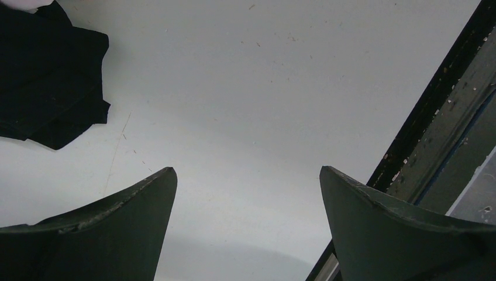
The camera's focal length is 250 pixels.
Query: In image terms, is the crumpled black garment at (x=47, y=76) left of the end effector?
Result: yes
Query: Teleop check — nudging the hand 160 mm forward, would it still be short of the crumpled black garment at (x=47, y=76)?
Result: no
